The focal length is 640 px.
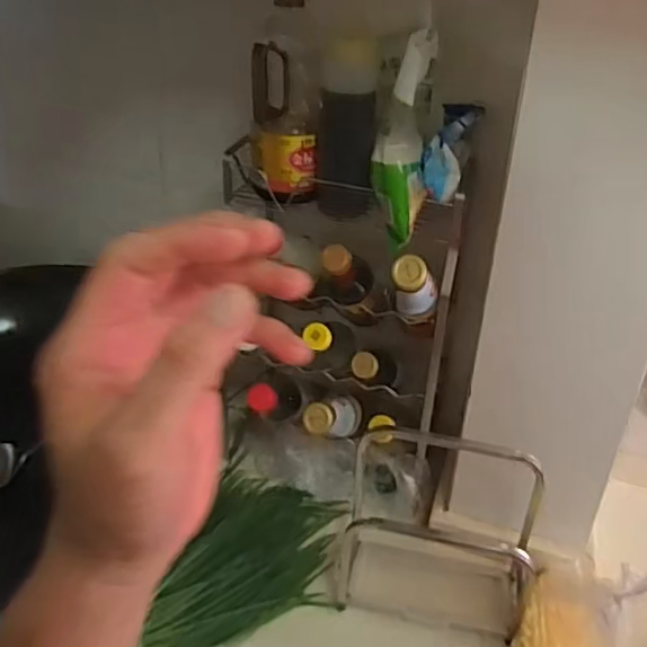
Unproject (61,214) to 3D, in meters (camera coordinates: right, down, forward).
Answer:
(-0.518, -0.229, 1.327)

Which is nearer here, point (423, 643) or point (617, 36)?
point (617, 36)

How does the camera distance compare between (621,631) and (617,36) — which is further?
(621,631)

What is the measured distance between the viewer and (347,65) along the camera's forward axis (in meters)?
0.704

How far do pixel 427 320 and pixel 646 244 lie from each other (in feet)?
0.881

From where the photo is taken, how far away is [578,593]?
0.848 m

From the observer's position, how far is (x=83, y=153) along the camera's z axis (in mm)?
1299

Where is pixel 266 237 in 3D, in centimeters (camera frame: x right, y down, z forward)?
(-2.2, -3.7, 26.0)

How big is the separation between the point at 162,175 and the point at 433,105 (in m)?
0.743

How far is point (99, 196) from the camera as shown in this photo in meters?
1.356

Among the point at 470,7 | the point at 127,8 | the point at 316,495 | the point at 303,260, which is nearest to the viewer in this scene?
the point at 470,7

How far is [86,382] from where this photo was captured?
245 mm

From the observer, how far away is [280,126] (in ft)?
2.496

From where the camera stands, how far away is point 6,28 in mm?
1109

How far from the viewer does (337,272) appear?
71.6 centimetres

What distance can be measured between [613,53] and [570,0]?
62 millimetres

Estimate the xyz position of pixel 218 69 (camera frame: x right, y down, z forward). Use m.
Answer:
(-0.218, -0.533, 1.288)

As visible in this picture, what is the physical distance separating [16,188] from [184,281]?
1.123m

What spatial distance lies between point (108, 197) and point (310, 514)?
0.789m

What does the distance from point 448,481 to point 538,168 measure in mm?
495

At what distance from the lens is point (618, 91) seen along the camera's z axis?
20.85 inches

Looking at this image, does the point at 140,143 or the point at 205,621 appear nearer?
the point at 205,621

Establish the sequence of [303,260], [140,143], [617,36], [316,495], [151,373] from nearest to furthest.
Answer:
[151,373], [617,36], [303,260], [316,495], [140,143]
